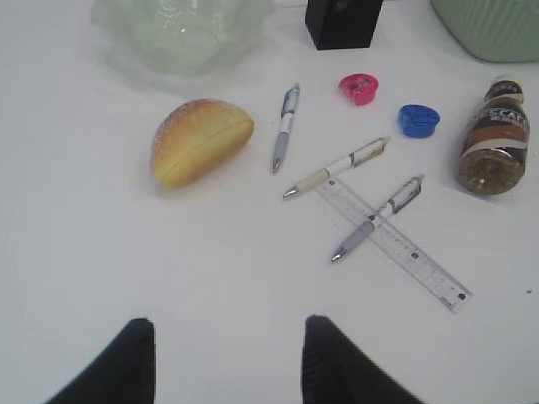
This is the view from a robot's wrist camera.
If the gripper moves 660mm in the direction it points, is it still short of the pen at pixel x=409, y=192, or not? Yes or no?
No.
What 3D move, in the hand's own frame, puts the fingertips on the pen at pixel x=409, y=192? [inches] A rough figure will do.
Right: 7in / down: 3in / forward: 14in.
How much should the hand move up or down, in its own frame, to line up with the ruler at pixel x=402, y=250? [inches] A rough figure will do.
Down: 4in.
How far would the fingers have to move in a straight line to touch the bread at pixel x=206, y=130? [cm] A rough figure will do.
35cm.
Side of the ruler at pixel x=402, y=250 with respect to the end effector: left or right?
Right.
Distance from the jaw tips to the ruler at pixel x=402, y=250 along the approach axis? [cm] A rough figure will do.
30cm.
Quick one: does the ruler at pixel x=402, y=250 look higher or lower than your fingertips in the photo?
Higher.
